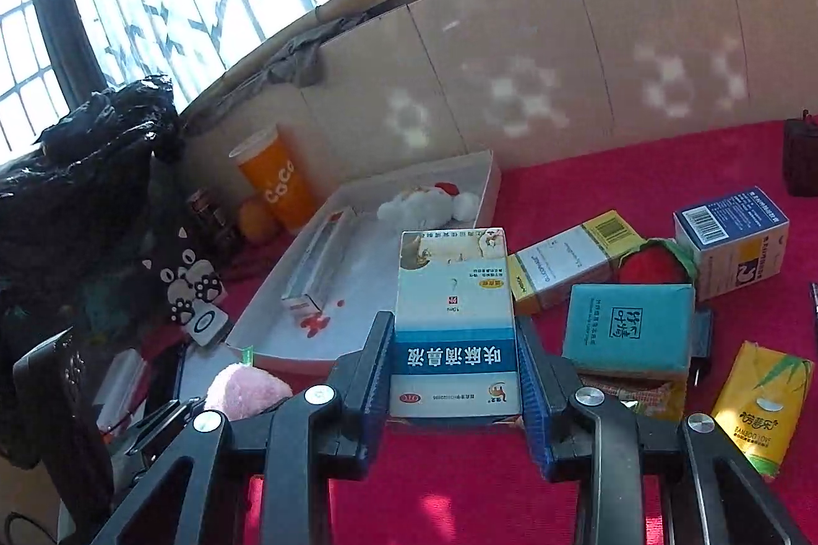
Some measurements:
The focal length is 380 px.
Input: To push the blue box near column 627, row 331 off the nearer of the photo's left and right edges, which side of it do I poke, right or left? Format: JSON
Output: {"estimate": "left"}
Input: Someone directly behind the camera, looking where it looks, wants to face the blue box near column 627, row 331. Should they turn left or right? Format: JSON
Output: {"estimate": "right"}
